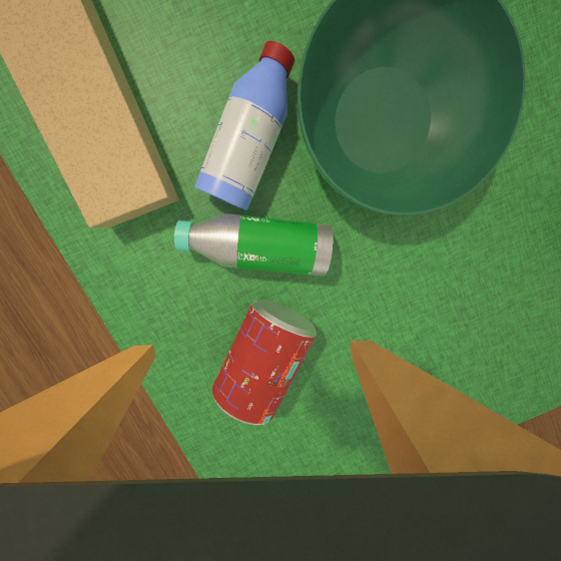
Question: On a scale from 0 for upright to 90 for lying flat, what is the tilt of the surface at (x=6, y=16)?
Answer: about 90 deg

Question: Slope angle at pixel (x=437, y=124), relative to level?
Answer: about 33 deg

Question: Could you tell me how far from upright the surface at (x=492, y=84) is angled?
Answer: about 26 deg

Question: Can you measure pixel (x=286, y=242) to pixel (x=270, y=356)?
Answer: about 10.6 centimetres

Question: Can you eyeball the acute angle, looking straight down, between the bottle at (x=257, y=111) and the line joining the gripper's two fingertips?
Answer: about 65 deg

